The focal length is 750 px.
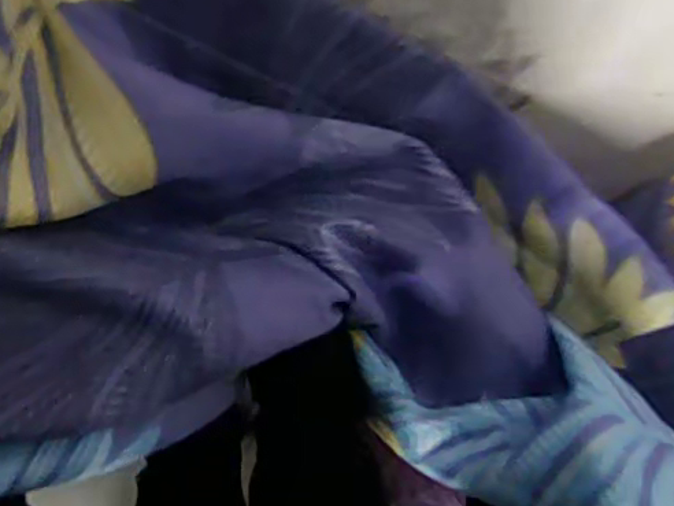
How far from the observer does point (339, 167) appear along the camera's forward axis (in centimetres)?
11.3

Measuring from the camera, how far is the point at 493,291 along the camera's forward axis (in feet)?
0.371

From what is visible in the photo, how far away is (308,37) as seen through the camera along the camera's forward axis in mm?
111

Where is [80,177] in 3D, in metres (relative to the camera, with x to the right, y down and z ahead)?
(-0.037, -0.011, 0.103)

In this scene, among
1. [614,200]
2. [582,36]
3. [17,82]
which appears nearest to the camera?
[17,82]

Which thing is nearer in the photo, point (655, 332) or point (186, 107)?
point (186, 107)

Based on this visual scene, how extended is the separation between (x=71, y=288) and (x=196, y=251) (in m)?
0.018

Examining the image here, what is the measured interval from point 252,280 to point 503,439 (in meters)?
0.041

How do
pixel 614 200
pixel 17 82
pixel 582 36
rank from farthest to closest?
pixel 614 200 → pixel 582 36 → pixel 17 82

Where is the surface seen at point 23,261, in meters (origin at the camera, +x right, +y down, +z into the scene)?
(-0.044, 0.001, 0.101)

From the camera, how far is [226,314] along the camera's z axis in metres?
0.104

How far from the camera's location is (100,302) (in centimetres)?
10.1

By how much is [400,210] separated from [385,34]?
0.028 metres

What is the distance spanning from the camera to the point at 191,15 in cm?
10.4

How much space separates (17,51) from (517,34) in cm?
8.2

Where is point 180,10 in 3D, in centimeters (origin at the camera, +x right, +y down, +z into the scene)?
(-2.2, -3.5, 10.3)

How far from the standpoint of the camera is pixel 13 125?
9.9 cm

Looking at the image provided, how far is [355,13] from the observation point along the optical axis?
0.114 m

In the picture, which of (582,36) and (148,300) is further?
(582,36)

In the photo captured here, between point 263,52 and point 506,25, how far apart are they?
0.144 ft

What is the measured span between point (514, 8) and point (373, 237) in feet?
0.163

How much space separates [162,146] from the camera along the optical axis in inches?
4.05

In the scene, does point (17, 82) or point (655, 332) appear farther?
point (655, 332)
